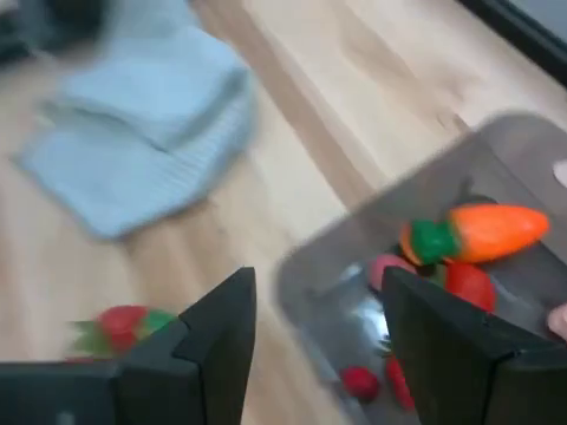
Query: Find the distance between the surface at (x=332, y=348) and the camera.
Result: It's 259mm away.
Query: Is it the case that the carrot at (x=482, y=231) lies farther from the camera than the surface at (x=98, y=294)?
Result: No.
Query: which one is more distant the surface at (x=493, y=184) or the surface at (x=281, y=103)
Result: It would be the surface at (x=281, y=103).
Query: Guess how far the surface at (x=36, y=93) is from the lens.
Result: I'd estimate 407mm.
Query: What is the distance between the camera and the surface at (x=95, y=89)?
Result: That's 359mm.
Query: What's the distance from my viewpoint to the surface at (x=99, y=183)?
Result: I'd estimate 333mm.
